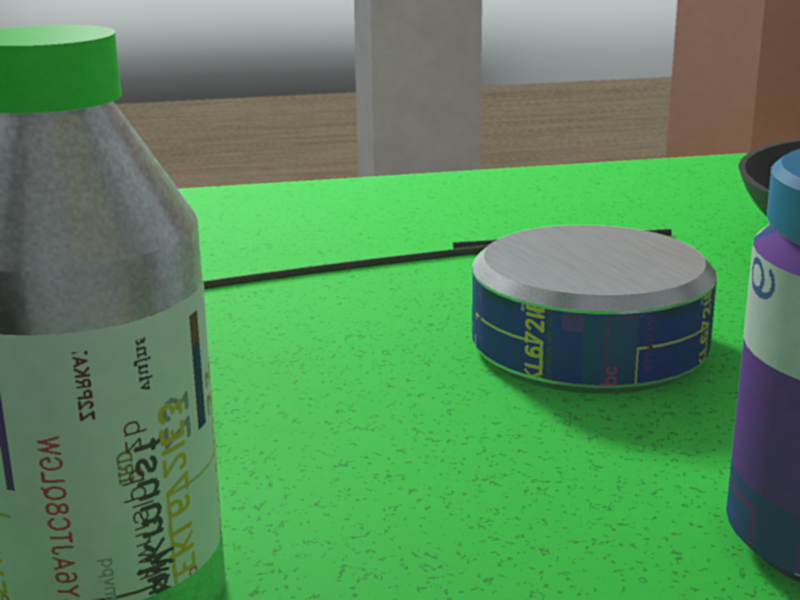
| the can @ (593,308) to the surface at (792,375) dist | 11.1 cm. |
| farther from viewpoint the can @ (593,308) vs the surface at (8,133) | The can @ (593,308). |
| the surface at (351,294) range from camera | 47.3 cm. |
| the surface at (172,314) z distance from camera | 24.0 cm. |
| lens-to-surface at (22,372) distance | 22.9 cm. |
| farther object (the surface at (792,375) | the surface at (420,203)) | The surface at (420,203). |
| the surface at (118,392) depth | 23.4 cm. |
